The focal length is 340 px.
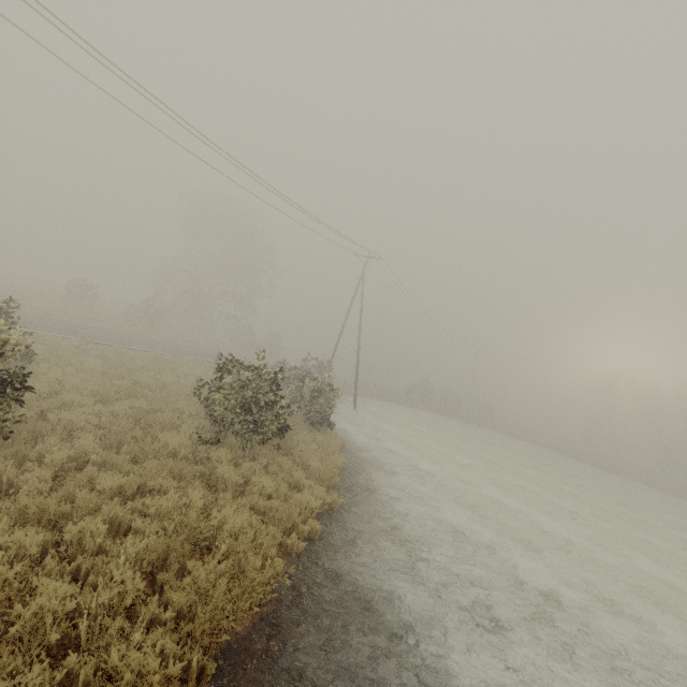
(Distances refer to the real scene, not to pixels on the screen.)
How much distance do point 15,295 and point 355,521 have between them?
111ft

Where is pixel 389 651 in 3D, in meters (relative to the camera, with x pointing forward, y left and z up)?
(4.89, -0.65, -4.38)

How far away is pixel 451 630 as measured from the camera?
575 centimetres

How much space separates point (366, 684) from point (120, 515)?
421 centimetres

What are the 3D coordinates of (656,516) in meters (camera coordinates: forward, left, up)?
(22.16, -20.18, -11.18)

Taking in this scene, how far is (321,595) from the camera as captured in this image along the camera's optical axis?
5.52 m

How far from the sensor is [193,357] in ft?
80.3

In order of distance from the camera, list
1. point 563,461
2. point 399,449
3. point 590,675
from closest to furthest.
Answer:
point 590,675 → point 399,449 → point 563,461

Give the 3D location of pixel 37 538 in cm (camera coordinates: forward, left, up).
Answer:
(432, 385, -245)

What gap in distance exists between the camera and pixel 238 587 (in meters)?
4.45

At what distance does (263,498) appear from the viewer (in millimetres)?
7809

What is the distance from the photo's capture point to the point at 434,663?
195 inches

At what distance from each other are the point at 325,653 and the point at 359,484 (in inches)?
252

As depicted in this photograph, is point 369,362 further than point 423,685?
Yes

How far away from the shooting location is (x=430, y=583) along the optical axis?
689cm

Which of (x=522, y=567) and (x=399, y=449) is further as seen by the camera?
(x=399, y=449)

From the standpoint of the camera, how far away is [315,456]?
10695mm

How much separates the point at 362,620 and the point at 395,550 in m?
2.60

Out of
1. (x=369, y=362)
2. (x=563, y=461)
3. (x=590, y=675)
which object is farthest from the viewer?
(x=369, y=362)

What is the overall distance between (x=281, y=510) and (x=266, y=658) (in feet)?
8.51
